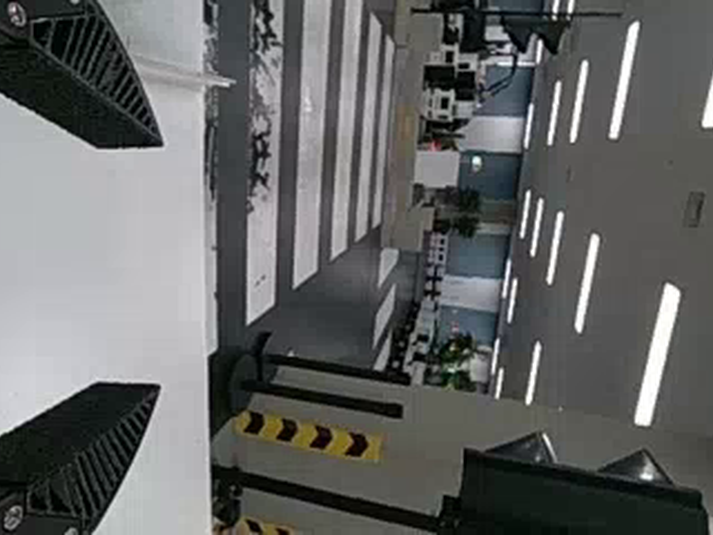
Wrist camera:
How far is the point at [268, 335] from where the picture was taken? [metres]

2.93m

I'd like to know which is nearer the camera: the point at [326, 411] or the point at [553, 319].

The point at [326, 411]

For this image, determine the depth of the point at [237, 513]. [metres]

2.63m

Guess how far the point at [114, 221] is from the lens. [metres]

0.45m

